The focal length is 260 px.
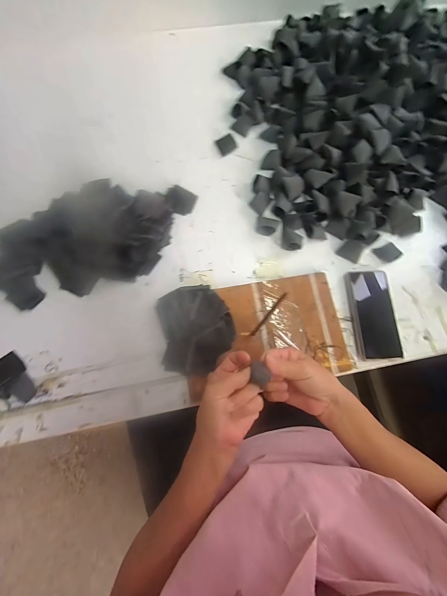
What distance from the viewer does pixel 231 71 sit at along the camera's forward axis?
1.967ft

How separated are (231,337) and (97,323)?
23.8 centimetres

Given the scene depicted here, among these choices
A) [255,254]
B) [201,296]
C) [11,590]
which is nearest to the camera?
[201,296]

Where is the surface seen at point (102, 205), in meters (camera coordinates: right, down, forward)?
(-0.205, -0.157, 0.440)

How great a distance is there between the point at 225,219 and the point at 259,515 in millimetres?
448

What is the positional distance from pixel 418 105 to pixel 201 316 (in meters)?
0.617

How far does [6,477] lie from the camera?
1048 mm

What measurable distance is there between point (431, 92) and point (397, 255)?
332 millimetres

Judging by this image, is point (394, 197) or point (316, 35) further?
point (316, 35)

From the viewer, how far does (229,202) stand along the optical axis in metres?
0.519

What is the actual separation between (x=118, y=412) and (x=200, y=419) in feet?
0.578

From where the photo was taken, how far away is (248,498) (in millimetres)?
281

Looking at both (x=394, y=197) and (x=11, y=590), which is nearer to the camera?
(x=394, y=197)

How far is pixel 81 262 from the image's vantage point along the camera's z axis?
45.3 centimetres

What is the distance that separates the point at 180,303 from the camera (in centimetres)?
43.5

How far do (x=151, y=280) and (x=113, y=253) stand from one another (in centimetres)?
7.7

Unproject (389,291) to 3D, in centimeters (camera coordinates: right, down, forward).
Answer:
(30.4, -1.1, 47.6)

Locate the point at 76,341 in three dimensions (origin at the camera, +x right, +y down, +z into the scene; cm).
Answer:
(-25.3, 7.5, 44.8)

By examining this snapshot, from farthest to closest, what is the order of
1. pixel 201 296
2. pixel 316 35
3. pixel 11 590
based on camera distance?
pixel 11 590
pixel 316 35
pixel 201 296

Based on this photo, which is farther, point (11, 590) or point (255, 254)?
point (11, 590)

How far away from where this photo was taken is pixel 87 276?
17.97 inches

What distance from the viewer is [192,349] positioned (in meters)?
0.417

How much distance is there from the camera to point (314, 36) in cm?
58.7
